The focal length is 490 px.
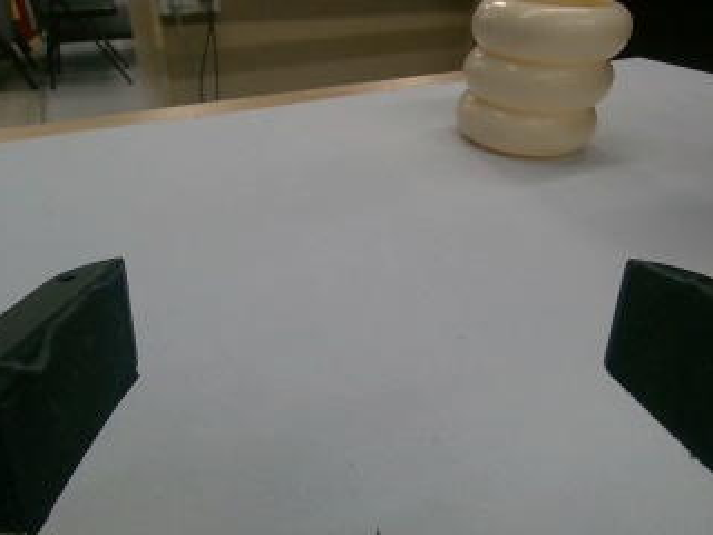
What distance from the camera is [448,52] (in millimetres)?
1801

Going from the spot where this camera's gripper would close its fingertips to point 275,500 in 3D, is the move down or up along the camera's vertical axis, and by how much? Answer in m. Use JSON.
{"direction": "down", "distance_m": 0.068}

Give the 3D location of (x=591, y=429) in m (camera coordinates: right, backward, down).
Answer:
(0.081, -0.174, 0.056)

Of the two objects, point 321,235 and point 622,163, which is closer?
point 321,235

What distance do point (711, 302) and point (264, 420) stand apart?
13.1cm

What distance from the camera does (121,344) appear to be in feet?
0.270

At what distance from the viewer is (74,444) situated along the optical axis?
0.069 metres

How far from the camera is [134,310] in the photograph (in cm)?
20.6

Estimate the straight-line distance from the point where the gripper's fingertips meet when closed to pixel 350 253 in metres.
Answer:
0.143

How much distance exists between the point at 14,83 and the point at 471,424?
363.7 centimetres

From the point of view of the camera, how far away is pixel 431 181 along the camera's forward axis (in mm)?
330

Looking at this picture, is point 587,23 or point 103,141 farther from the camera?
point 103,141

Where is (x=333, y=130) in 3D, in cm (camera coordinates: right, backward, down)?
(-2.0, -39.9, -11.3)

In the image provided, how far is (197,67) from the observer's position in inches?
56.98

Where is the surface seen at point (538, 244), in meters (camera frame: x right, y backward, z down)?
(0.098, -0.273, -0.013)

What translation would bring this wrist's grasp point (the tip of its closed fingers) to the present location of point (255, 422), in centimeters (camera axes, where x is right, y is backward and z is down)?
(-3.6, -5.3, 5.2)

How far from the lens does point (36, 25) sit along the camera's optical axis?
10.781ft

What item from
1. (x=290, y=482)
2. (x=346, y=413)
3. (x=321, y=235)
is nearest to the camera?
(x=290, y=482)

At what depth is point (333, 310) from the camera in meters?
0.216

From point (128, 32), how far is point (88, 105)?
0.748 meters

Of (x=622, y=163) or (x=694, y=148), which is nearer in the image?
(x=622, y=163)

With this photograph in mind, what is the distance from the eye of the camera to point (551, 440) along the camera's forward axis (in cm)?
16.9

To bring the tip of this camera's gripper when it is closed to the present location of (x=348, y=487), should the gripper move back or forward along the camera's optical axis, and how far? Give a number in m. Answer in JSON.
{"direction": "forward", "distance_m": 0.037}

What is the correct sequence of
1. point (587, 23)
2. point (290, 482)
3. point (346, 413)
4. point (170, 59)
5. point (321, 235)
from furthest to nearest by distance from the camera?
point (170, 59) → point (587, 23) → point (321, 235) → point (346, 413) → point (290, 482)

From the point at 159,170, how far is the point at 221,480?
24.0cm

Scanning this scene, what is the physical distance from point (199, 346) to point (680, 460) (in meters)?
0.175

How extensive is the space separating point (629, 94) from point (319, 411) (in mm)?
512
